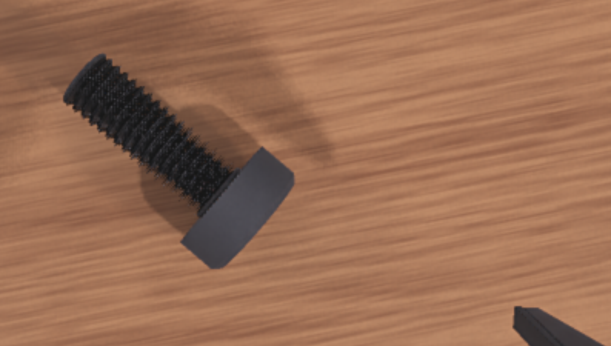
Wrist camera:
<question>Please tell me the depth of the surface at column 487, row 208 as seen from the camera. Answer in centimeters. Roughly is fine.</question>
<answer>I'd estimate 23 cm.</answer>
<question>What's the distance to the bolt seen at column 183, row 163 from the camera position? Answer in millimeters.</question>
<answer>202 mm, roughly.</answer>
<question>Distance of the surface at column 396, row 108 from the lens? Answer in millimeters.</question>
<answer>Somewhere near 230 mm.</answer>
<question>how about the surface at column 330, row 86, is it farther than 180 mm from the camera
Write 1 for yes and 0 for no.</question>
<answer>1</answer>
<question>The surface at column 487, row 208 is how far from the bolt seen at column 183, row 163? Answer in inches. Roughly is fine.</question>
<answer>I get 3 in.</answer>
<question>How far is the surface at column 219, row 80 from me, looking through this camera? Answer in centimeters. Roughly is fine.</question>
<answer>It's about 22 cm away.</answer>
